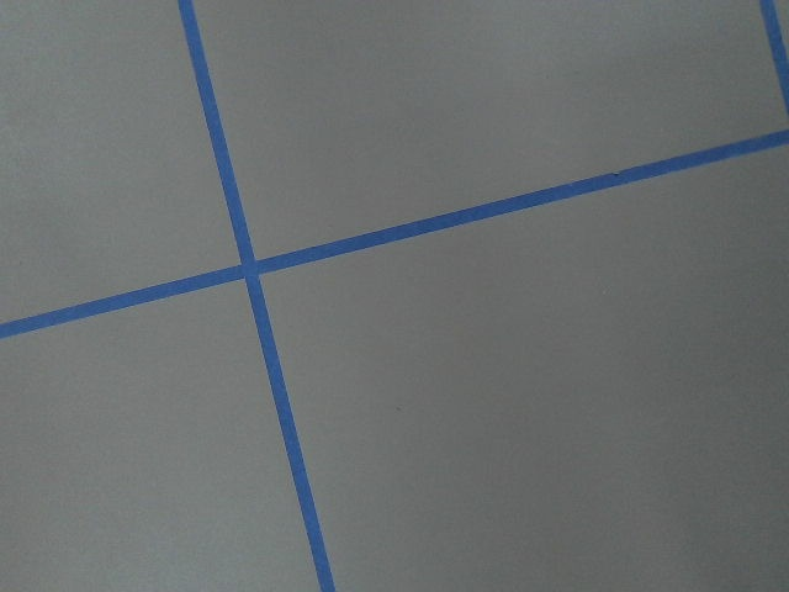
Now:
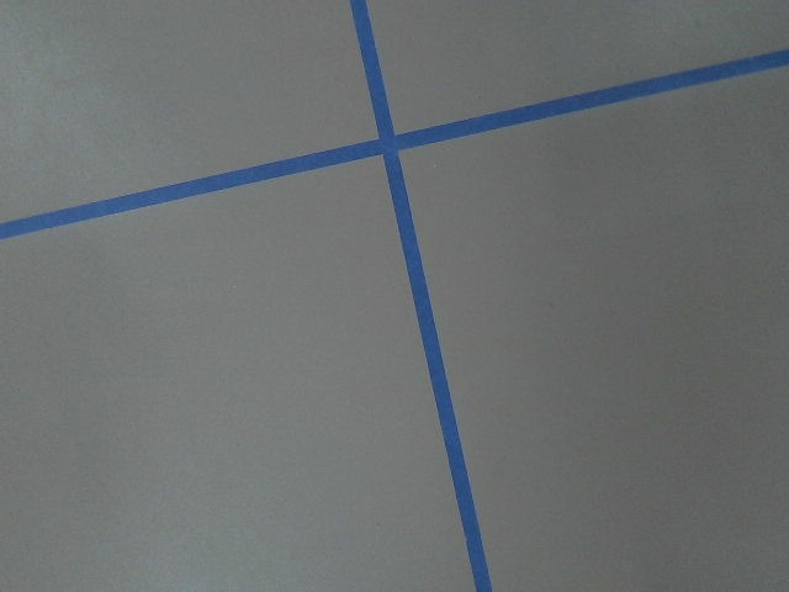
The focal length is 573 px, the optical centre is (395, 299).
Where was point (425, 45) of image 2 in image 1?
[280, 180]
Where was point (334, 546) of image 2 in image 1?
out of view
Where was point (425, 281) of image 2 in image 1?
[286, 391]
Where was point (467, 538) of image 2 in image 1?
out of view
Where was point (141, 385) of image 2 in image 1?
[33, 490]
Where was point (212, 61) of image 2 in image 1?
[90, 198]
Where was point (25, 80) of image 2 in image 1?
out of view
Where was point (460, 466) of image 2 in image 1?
[322, 555]
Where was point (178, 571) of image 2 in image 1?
out of view
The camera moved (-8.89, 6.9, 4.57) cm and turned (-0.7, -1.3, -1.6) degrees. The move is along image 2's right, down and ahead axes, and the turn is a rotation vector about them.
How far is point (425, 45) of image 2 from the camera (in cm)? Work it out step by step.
Match in image 1: (280, 180)
Lens distortion: small
With the camera's turn undone = (280, 180) rotated by (0.7, 1.3, 1.6) degrees = (297, 170)
Disparity in x = 297 - 425 = -128 px
Pixels from centre = 297 - 395 = -98 px
Depth = (focal length * move right - pixels from centre * move ahead) / disparity = (573 * (-8.89) - (-98) * 4.57) / (-128) = (-5093.97 - (-447.86)) / (-128) = -4646.11 / (-128) = 36.3 cm
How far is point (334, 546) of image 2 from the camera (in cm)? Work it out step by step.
Match in image 1: out of view, so can't triangulate
Depth by eye ~ 36.8 cm
